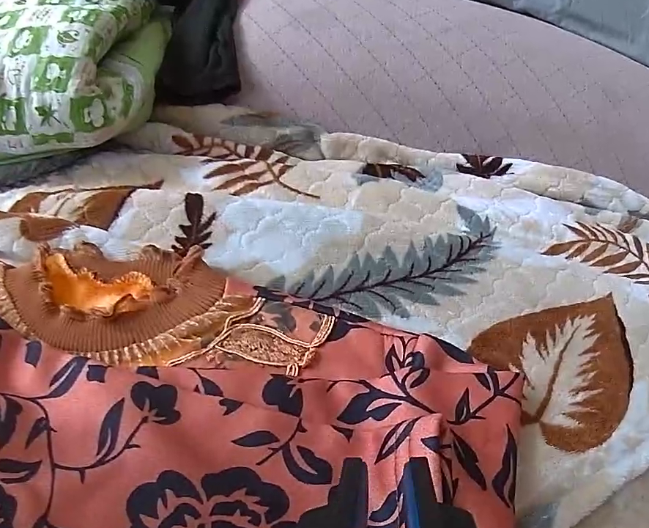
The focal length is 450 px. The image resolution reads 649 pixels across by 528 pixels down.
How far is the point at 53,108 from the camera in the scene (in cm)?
34.1

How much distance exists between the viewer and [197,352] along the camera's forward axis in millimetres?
228

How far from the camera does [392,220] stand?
1.119 ft

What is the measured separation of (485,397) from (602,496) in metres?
0.08

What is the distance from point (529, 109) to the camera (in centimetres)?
43.5

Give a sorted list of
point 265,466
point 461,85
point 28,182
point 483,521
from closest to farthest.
1. point 483,521
2. point 265,466
3. point 28,182
4. point 461,85

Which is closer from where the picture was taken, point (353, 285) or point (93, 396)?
point (93, 396)

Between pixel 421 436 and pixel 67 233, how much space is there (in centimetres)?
28.0

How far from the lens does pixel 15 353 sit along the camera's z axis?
0.20 m

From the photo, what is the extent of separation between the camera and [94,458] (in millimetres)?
166

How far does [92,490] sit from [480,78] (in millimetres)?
482

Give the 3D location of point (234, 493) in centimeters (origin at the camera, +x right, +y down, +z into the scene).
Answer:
(-3.8, 8.9, 16.0)

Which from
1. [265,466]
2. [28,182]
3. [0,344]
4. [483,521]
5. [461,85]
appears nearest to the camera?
[483,521]

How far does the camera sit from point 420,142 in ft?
1.51

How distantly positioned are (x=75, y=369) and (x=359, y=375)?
149mm

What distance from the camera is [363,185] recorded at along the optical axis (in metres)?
0.39

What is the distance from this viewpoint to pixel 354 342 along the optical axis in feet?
0.81

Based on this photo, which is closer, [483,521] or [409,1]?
[483,521]

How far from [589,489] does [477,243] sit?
20.4 cm

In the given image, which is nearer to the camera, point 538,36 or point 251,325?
point 251,325

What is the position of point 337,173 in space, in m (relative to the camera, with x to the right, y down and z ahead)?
(0.010, -0.082, 0.402)

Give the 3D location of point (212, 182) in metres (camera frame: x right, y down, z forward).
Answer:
(-0.101, -0.075, 0.394)

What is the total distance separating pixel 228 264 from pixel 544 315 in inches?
8.80
